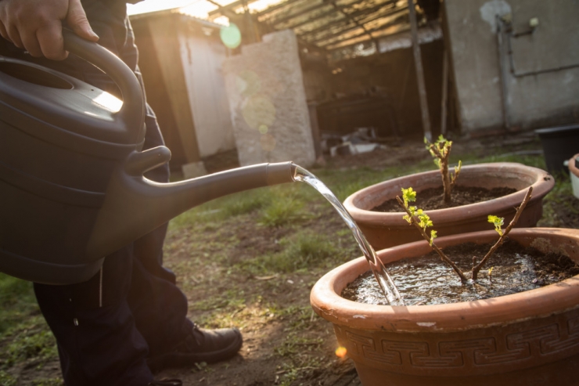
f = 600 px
In this image, the depth of the pot rim at (459,211) is roughly four feet.
In this image, the depth of the shoe at (199,348) is roughly five feet.
In this image, the depth of the large terracotta pot at (456,215) is roughly four feet.
In this image, the depth of the watering can spout at (167,200) is roughly three feet.
A straight line from the watering can spout at (167,200) to the pot rim at (459,211) would be two feet long.
